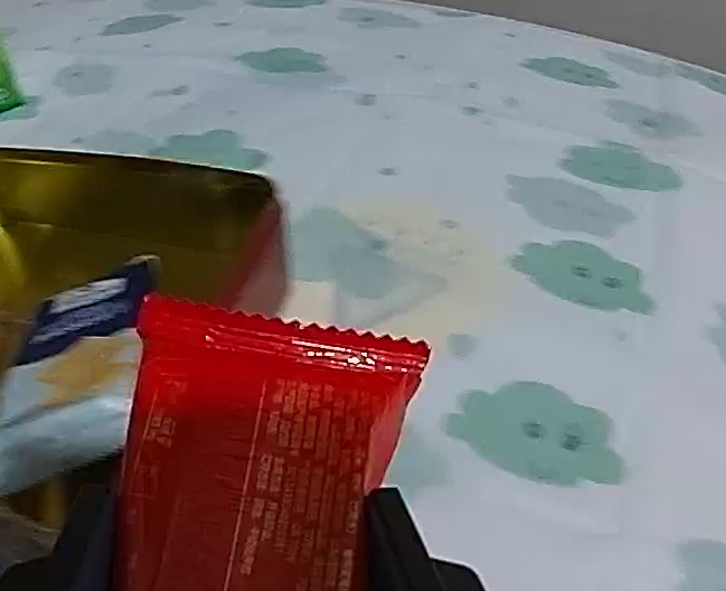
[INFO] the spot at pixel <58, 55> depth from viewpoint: 19 inches
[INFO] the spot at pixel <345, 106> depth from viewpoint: 16 inches
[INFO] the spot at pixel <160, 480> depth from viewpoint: 4 inches
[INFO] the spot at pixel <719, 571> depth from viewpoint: 8 inches
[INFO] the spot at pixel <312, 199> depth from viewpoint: 13 inches
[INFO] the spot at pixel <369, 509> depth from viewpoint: 4 inches
